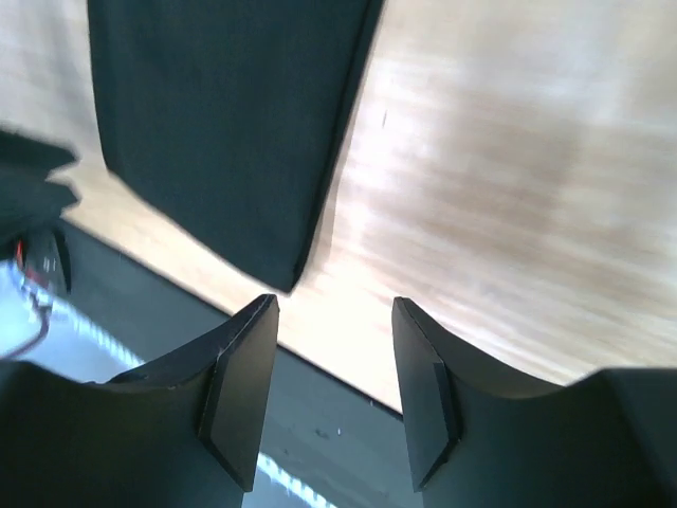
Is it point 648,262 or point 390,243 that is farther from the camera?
point 390,243

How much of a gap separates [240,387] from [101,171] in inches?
10.86

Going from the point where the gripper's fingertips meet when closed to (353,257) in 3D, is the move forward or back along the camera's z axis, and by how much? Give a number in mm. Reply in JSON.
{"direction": "forward", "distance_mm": 58}

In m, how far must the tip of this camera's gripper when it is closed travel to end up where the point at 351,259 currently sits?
0.06

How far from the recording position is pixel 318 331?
240 millimetres

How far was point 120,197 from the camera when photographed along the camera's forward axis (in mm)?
302

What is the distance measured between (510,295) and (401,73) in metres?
0.10

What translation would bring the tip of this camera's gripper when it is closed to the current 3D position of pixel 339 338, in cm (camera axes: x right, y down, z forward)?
(0.2, 3.0, 8.4)

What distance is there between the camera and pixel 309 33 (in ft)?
0.56

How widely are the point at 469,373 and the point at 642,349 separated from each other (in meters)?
0.11

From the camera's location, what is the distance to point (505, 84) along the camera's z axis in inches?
5.63

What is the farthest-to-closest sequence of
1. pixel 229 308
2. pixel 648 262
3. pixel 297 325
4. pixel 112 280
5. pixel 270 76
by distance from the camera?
pixel 112 280 > pixel 229 308 > pixel 297 325 > pixel 270 76 > pixel 648 262

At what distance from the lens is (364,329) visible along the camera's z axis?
0.724 ft

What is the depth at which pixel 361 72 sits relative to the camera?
6.64 inches

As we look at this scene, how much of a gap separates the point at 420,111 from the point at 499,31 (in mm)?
38

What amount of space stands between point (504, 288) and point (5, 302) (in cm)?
52.6

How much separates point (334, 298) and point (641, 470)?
19.4cm

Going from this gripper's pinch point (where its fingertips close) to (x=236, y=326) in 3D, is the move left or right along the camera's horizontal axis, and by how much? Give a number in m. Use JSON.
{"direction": "left", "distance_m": 0.024}

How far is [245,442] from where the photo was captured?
0.330ft

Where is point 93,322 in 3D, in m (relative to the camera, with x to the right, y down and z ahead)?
(-0.240, 0.067, 0.399)

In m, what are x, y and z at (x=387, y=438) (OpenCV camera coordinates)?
(0.028, 0.107, 0.239)

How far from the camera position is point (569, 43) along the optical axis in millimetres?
129

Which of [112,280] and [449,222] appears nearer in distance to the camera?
[449,222]

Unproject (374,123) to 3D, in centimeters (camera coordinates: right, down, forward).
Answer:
(1.5, -5.5, 17.4)

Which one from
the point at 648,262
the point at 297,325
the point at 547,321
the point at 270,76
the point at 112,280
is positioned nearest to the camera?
the point at 648,262

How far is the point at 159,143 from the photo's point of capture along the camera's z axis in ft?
0.82
